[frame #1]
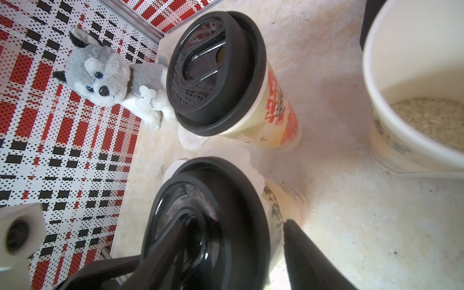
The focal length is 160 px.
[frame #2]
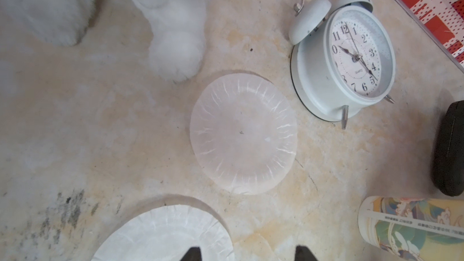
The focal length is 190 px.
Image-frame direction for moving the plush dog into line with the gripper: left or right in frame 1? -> right
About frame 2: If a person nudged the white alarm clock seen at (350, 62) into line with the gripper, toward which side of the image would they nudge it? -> left
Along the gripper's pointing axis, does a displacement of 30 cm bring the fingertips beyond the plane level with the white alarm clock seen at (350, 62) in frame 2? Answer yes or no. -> yes
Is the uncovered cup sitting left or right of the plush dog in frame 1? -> right
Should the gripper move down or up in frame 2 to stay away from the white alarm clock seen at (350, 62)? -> down
